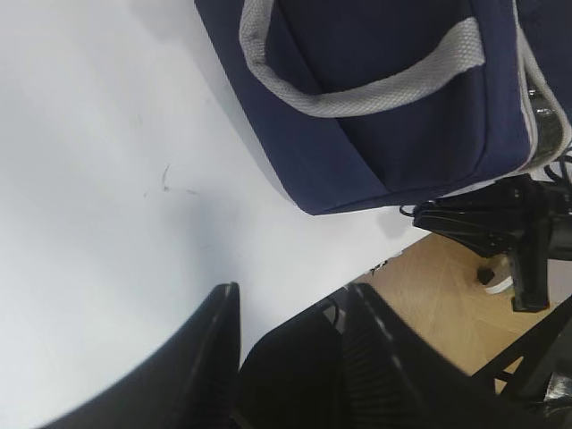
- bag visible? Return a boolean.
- true
